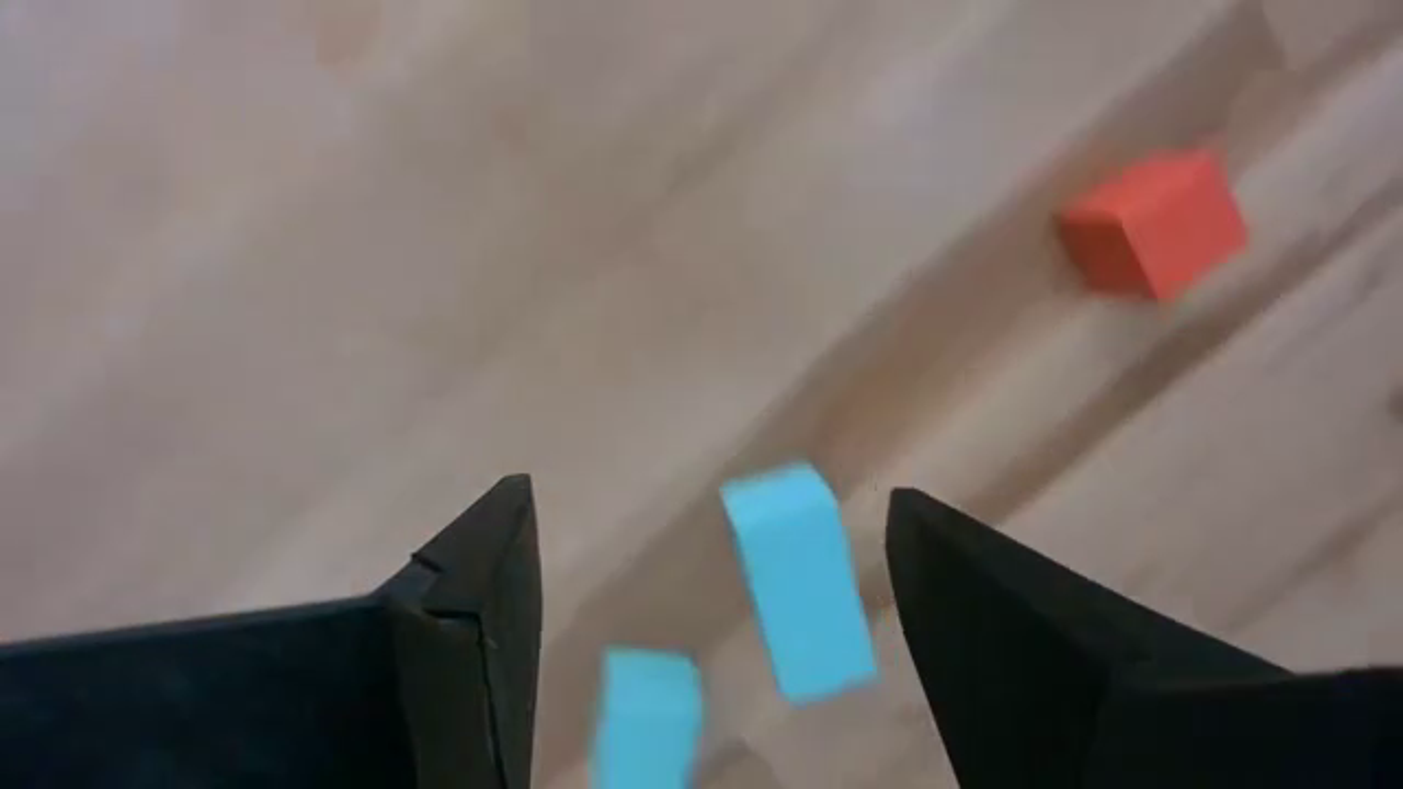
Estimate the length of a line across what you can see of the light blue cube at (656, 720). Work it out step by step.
Actual size ~ 3.1 cm
Opposite edges: (598, 717), (701, 724)
Size in pixels = sqrt((701 - 598)**2 + (724 - 717)**2) = 103 px
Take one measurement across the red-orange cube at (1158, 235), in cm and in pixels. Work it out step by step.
Actual size ~ 3.7 cm
Opposite edges: (1122, 172), (1187, 286)
Size in pixels = sqrt((1187 - 1122)**2 + (286 - 172)**2) = 131 px
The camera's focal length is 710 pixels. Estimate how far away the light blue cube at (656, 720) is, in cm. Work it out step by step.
Distance from the camera = focal length * actual size / size in pixels = 710 * 3.1 / 103 = 21.4 cm
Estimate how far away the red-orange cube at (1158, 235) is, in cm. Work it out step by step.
Distance from the camera = focal length * actual size / size in pixels = 710 * 3.7 / 131 = 20.1 cm
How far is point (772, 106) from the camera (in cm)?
19.4
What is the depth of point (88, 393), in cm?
18.5
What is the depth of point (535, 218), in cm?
19.3
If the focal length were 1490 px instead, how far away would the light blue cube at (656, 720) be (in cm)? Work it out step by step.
Distance from the camera = focal length * actual size / size in pixels = 1490 * 3.1 / 103 = 44.8 cm
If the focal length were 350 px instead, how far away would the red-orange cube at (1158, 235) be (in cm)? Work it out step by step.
Distance from the camera = focal length * actual size / size in pixels = 350 * 3.7 / 131 = 9.9 cm
